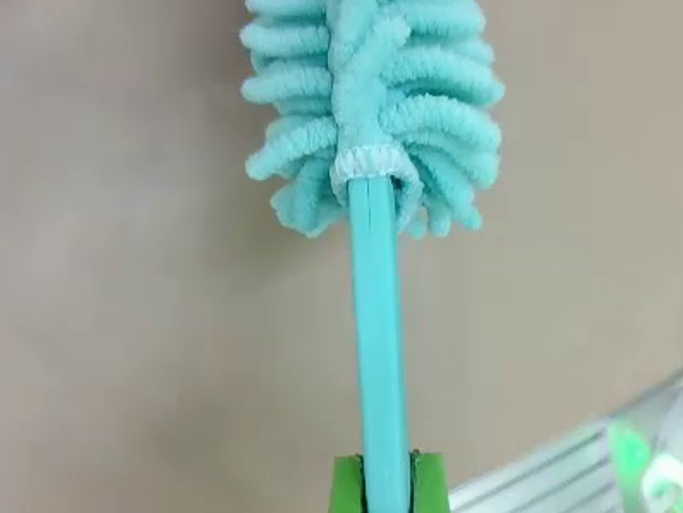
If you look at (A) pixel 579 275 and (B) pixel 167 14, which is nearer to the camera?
(B) pixel 167 14

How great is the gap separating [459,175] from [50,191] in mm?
209

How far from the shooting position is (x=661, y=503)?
53.0cm

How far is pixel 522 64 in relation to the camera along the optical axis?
34.0cm

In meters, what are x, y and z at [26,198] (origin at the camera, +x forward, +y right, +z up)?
(0.268, -0.148, 0.030)

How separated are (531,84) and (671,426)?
39.5 cm

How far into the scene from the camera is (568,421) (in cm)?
35.9

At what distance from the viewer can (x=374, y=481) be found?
119 mm

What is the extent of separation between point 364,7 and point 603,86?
0.287 m

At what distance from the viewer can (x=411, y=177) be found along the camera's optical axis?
0.131 m

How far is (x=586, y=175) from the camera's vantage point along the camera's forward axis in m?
0.355

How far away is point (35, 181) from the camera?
26.9cm

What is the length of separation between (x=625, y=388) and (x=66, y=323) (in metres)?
0.335

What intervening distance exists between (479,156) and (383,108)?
26 millimetres

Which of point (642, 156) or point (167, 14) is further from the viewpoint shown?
point (642, 156)

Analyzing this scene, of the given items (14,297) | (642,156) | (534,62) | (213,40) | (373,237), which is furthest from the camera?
(642,156)

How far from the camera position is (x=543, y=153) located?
13.60 inches

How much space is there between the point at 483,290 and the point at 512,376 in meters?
0.054

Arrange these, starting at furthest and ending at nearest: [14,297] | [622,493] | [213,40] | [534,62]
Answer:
[622,493], [534,62], [213,40], [14,297]

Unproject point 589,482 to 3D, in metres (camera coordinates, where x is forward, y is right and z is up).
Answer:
(0.544, 0.241, -0.215)

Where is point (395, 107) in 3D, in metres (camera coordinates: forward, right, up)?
(0.130, 0.011, 0.032)

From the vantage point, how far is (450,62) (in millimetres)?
132

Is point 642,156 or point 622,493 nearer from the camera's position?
point 642,156
